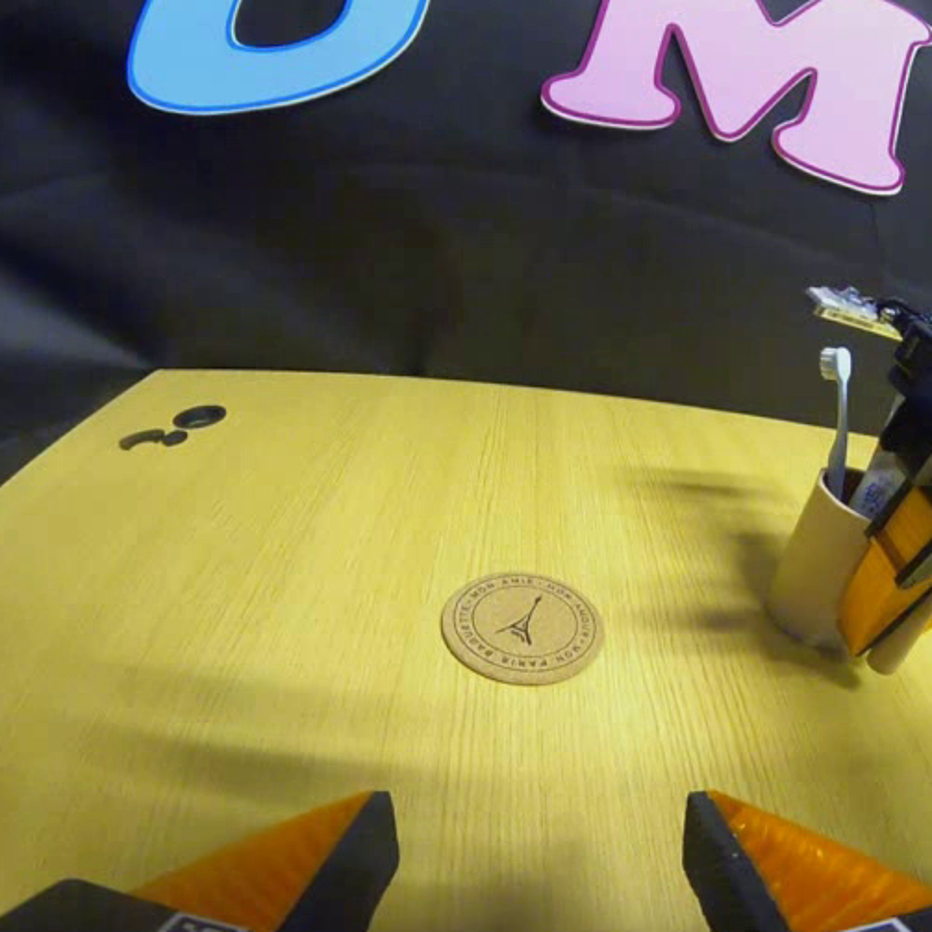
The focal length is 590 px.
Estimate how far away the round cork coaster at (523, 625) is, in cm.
32.8
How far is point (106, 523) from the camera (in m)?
0.339
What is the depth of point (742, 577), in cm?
39.3
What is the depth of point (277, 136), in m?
0.350
